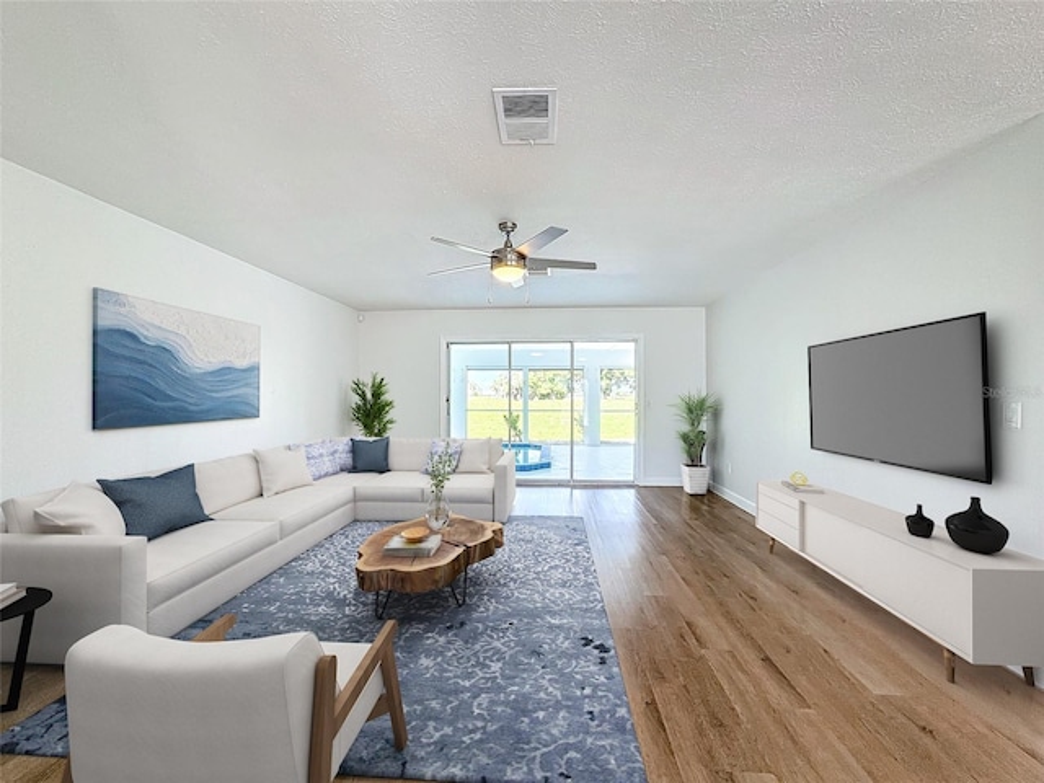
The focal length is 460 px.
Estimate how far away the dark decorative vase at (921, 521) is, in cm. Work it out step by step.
Opposite edges: (919, 503), (919, 537)
Real span ≈ 18.3 cm
Span in pixels = 537 − 503 = 34 px
Depth = focal length × real span ÷ span in pixels = 460 × 18.3 ÷ 34 = 247.6 cm
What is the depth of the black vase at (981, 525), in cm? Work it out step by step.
Opposite edges: (958, 511), (997, 553)
Real span ≈ 27.0 cm
Span in pixels = √((997 − 958)² + (553 − 511)²) = 57 px
Depth = focal length × real span ÷ span in pixels = 460 × 27.0 ÷ 57 = 217.9 cm
